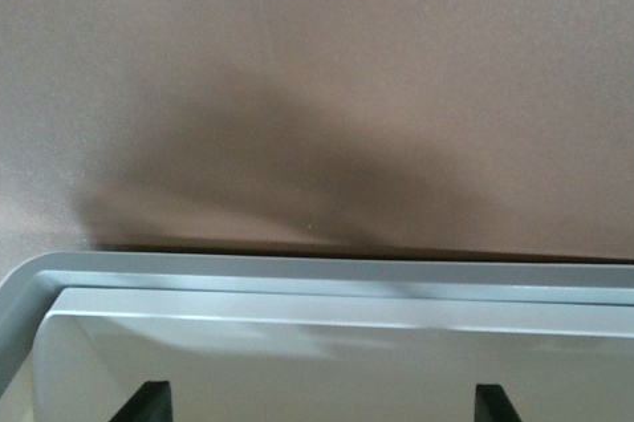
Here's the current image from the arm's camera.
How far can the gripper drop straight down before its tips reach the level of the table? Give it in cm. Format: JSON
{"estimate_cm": 5.6}

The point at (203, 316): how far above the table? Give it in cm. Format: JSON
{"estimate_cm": 3.0}

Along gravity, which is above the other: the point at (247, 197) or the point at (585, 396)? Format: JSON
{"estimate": "point at (585, 396)"}

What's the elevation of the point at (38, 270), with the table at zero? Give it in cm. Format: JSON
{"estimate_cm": 2.0}

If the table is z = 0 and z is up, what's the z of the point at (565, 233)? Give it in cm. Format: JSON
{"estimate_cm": 0.0}

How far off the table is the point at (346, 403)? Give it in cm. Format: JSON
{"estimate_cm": 1.9}

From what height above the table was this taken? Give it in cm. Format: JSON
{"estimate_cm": 13.6}

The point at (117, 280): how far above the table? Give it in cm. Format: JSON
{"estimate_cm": 1.9}

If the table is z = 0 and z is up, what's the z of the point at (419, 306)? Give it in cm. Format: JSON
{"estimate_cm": 2.3}

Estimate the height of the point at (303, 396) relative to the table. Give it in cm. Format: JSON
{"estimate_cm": 2.0}

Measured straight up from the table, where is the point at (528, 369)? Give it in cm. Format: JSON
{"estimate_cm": 2.4}

